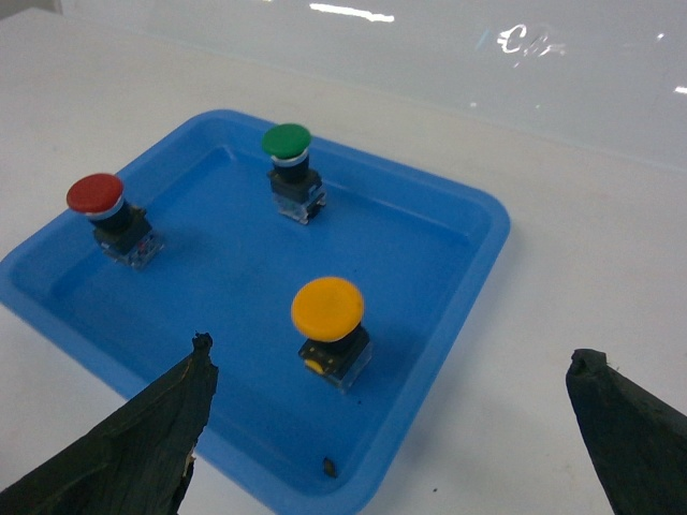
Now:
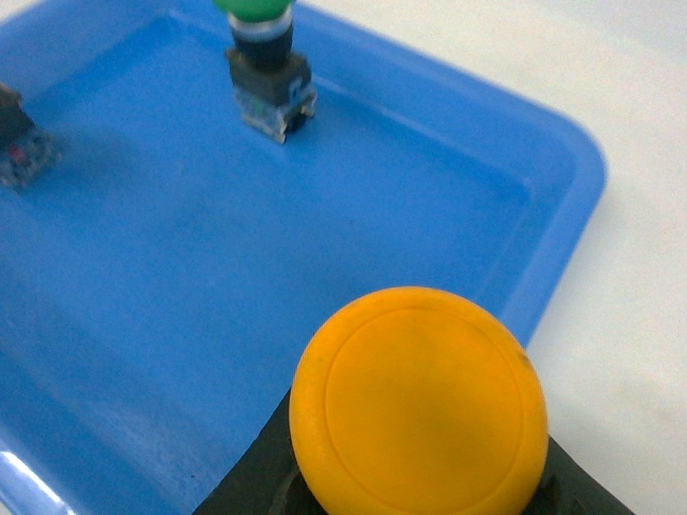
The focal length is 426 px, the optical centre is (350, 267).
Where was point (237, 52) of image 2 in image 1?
[275, 173]
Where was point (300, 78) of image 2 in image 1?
[314, 185]
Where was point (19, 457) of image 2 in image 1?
hidden
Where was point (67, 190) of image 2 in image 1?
[168, 265]
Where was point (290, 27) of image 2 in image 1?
[307, 156]
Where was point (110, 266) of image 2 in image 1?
[200, 309]
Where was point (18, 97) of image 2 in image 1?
[144, 211]
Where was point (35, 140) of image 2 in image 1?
[151, 237]
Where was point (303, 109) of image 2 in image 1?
[318, 202]
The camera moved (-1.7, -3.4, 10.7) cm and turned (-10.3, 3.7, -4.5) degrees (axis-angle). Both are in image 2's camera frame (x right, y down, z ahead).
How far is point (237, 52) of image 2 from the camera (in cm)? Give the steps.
Same point in image 1: (275, 173)
Lens distortion: small
Corrected for the turn = (275, 173) rotated by (10.3, -3.7, 4.5) degrees = (252, 79)
Shift in y = 79 − 52 = 27 px
Pixels from centre = 79 − 267 = -188 px
Depth = (focal length × move down − pixels from centre × move ahead) / shift = (426 × (-3.4) − (-188) × 10.7) / 27 = (-1448.4 − (-2011.6)) / 27 = 563.2 / 27 = 20.9 cm
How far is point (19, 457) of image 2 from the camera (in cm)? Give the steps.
Same point in image 1: hidden, so can't triangulate
Estimated depth ≈ 14.2 cm
